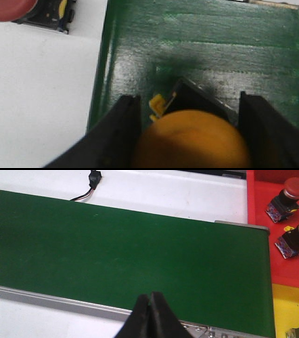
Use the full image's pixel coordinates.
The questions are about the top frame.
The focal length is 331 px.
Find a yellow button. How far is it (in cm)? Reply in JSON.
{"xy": [192, 165], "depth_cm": 10.1}
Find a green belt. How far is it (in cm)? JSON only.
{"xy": [243, 63], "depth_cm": 18.6}
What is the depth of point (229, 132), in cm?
10.9
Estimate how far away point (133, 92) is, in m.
0.18
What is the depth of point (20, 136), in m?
0.24
